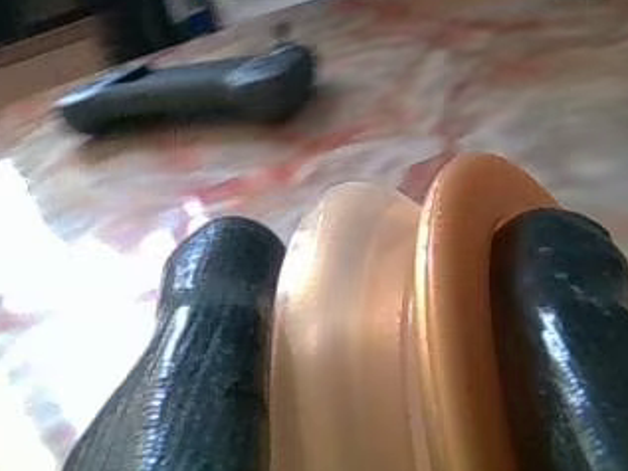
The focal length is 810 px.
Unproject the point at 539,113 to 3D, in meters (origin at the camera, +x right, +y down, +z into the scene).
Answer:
(0.125, -0.067, 0.442)

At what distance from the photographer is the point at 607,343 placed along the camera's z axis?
0.069m

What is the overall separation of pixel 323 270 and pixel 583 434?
0.131 feet

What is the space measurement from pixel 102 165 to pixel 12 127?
173 mm

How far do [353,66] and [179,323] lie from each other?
51.2 cm

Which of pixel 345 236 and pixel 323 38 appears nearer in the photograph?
pixel 345 236

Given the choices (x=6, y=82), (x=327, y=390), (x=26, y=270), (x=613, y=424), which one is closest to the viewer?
(x=613, y=424)

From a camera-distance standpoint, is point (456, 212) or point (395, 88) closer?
point (456, 212)

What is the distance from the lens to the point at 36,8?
90.7 centimetres

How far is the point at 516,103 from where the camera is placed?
1.509ft

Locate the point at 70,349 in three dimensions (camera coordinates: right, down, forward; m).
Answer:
(-0.111, 0.052, 0.369)

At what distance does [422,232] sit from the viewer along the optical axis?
0.091m

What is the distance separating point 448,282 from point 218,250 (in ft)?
0.089

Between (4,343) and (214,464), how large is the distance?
358 mm

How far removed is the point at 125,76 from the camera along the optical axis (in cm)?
59.7

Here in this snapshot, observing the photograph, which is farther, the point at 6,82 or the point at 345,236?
the point at 6,82

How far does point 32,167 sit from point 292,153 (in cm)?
21.8

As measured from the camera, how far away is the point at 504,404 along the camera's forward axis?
0.075 meters

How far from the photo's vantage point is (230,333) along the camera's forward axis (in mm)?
78

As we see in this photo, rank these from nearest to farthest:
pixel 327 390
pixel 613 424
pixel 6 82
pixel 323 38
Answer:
pixel 613 424 < pixel 327 390 < pixel 323 38 < pixel 6 82

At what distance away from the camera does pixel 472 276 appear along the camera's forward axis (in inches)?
3.36

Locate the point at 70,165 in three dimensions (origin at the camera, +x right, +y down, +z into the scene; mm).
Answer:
(-171, -49, 566)

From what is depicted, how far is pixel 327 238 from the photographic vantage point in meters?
0.101
